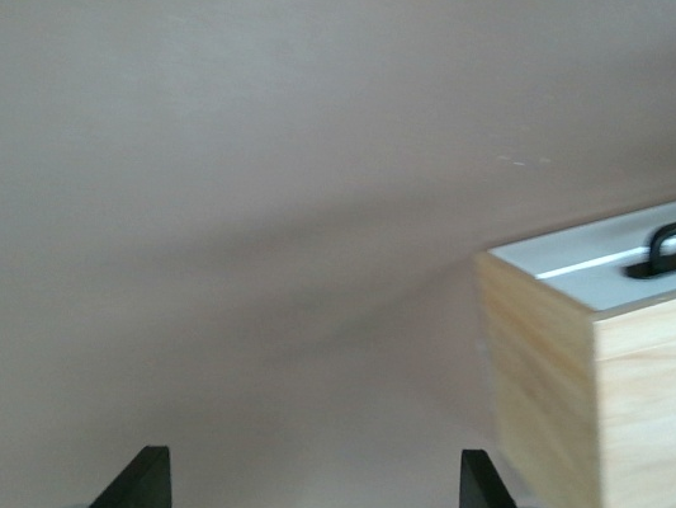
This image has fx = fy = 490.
Query: how much do i slide the jaws over and up or down so they're lined up on the handle
(Unit: metres)
Result: Right by 0.252 m, up by 0.050 m
Query: How far forward of the tool tip is the box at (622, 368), along the tool axis? (Unit: metres)
Result: 0.196 m
Query: quick check: the box left or right of the tool tip
Result: Right
Query: fingertips to the handle, forward component along the approach axis only? (Unit: metres)
Result: 0.222 m
